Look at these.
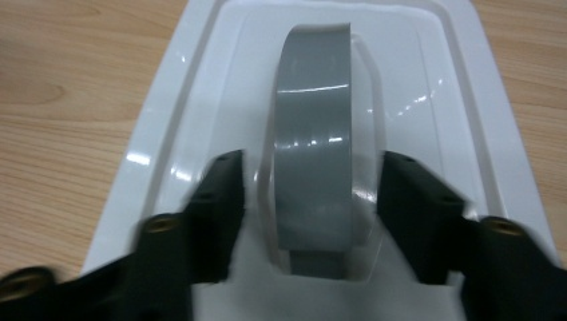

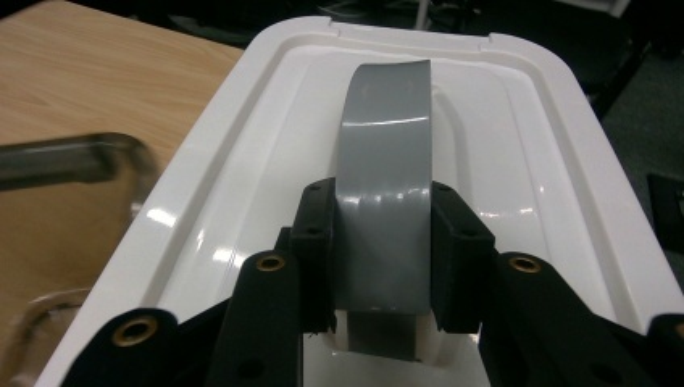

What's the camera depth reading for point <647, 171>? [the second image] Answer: 117.1 centimeters.
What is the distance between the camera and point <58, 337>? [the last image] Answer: 24.3 centimeters.
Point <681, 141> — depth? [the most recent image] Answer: 126.6 centimeters.
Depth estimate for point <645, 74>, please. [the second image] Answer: 152.9 centimeters.
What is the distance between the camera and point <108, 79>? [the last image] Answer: 43.0 centimeters.
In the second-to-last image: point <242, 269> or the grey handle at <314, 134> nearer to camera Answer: The grey handle at <314, 134>.
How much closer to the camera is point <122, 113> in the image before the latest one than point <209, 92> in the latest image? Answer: 26.8 centimeters.
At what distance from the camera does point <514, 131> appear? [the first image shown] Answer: 14.1 centimeters.
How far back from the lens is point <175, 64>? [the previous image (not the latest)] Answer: 16.1 centimeters.
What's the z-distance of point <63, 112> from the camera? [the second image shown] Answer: 39.0 centimeters.
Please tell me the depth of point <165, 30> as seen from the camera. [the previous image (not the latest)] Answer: 17.5 centimeters.
